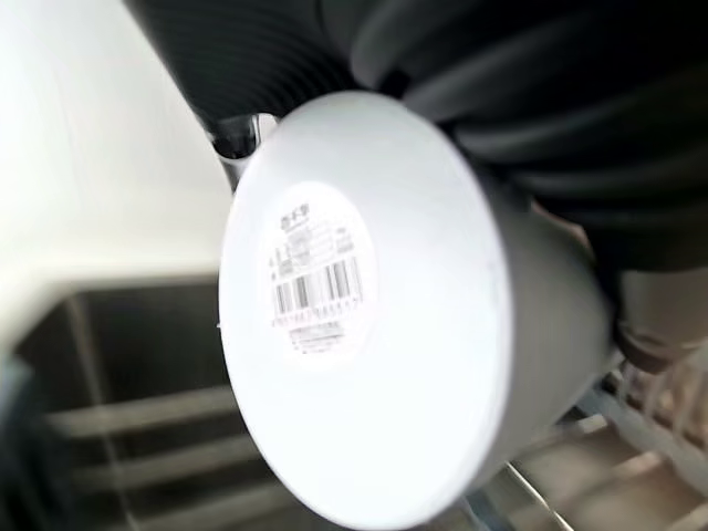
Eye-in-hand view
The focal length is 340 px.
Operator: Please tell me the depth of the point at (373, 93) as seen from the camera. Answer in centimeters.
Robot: Roughly 6.5 centimeters from the viewpoint.
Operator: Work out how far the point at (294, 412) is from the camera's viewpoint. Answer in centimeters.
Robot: About 8.0 centimeters.
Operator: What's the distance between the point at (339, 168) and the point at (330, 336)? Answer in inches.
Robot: That's roughly 1.3 inches.
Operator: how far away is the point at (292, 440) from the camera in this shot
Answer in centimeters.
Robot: Estimated at 8.1 centimeters.
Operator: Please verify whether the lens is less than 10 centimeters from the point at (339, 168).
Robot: yes
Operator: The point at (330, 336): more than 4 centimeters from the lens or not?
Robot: yes
